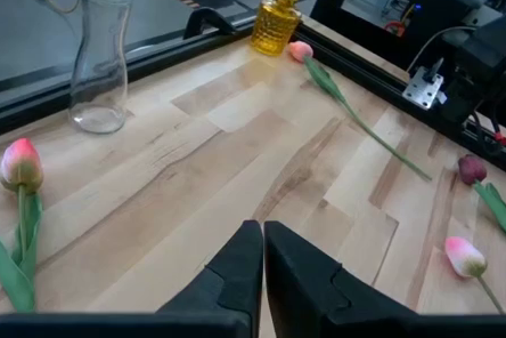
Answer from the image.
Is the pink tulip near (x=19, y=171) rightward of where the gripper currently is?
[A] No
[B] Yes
A

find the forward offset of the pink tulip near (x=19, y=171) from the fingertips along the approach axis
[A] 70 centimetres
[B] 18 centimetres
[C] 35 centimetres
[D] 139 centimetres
B

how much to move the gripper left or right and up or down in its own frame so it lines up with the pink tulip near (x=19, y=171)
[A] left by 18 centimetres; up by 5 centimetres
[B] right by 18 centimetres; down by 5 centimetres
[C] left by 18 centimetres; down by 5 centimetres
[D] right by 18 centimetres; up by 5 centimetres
C

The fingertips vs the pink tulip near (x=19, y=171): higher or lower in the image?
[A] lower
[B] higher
A

